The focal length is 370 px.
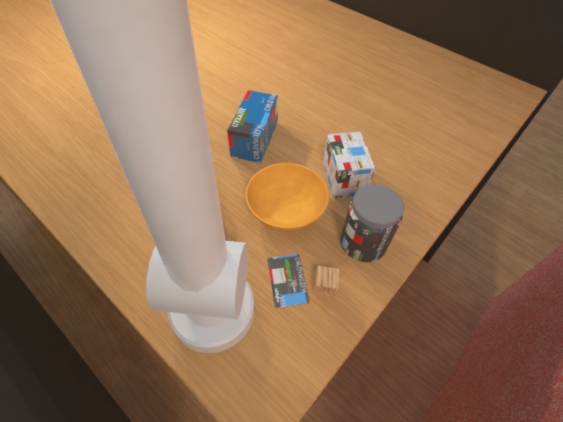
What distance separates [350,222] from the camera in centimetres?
55.1

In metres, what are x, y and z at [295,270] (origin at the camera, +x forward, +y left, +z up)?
(0.592, -0.022, -0.096)

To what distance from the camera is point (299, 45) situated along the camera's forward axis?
99.2cm

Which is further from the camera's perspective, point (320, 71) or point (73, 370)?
point (73, 370)

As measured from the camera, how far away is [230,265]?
0.411 metres

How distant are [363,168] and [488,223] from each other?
1.389 m

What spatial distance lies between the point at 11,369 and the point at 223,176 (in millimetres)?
524

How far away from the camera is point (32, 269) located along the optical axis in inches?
60.41

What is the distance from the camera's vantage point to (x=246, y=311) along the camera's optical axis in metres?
0.515

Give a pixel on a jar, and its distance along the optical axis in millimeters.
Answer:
(371,222), 516 millimeters

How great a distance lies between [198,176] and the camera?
28.6 cm

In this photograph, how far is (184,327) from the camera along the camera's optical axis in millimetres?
500

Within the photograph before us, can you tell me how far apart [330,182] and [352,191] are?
0.047 meters

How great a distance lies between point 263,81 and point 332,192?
378 millimetres

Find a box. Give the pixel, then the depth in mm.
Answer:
(347, 163), 633 mm

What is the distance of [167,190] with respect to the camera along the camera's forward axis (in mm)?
278

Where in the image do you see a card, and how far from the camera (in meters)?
(288, 280), 0.581 meters

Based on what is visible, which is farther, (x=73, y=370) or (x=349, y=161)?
(x=73, y=370)

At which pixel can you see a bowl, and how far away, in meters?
(287,196), 0.678 meters

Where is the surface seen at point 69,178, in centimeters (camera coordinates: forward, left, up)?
(69.6, 40.4, 6.1)

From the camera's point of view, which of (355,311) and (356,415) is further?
(356,415)
